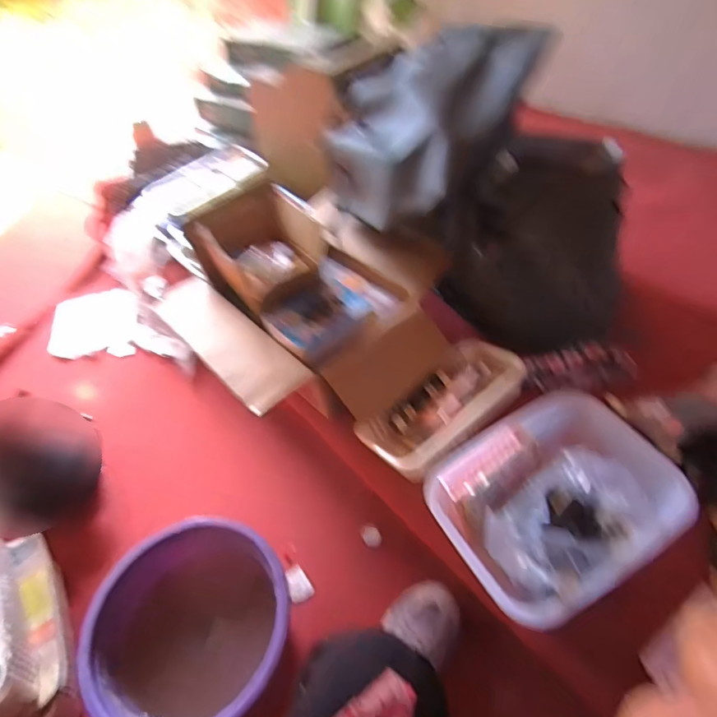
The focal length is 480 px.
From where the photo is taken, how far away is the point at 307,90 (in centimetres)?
97.4

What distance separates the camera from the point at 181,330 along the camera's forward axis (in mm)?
814

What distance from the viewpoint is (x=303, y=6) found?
1.586 meters

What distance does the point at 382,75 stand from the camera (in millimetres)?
878

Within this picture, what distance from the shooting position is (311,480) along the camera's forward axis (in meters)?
0.895

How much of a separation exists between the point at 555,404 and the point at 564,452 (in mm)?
79

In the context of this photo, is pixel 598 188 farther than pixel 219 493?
No

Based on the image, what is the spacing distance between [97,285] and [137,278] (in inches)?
11.45

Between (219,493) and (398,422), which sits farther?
(219,493)

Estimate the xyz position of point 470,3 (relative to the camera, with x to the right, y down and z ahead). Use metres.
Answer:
(0.365, -1.154, 1.565)

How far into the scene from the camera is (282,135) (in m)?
1.115

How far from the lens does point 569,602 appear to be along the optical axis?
525 mm

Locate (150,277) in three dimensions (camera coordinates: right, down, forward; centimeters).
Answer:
(-49.2, -19.2, 114.0)

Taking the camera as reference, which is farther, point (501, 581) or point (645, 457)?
point (645, 457)

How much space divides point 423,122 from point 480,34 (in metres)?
0.240

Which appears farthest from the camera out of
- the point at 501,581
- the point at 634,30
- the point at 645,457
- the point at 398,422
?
the point at 634,30

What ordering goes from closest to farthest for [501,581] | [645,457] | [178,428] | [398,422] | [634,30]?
[501,581] → [645,457] → [398,422] → [178,428] → [634,30]

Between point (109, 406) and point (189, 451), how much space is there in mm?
244

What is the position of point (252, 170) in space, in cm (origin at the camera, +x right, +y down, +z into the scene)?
(-26.2, -46.2, 118.5)

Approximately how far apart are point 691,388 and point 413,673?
0.640 m

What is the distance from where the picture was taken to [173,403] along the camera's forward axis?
108.6 centimetres

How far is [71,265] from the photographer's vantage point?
144.0 centimetres

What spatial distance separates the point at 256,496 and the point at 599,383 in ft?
2.075
